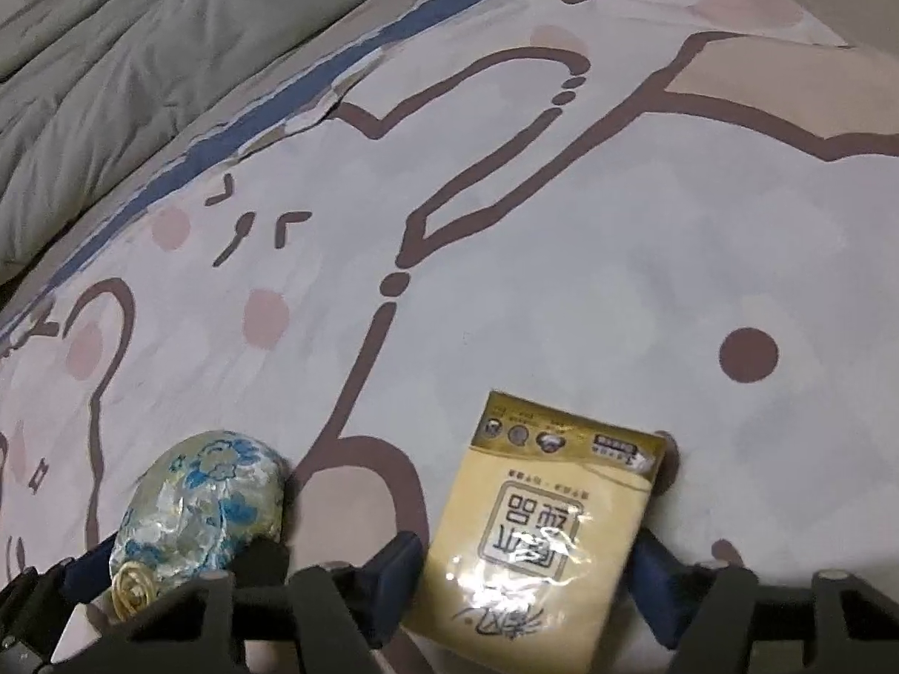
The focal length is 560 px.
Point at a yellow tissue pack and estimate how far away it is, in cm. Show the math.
Location: (546, 504)
Edges: (489, 667), (576, 416)
Apparent size = √((576 − 489)² + (667 − 416)²) = 266 px
True size ≈ 6.5 cm
Distance from the camera = focal length × true size ÷ apparent size = 560 × 6.5 ÷ 266 = 13.7 cm
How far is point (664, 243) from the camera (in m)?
0.192
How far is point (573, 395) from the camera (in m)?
0.182
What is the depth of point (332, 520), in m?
0.192
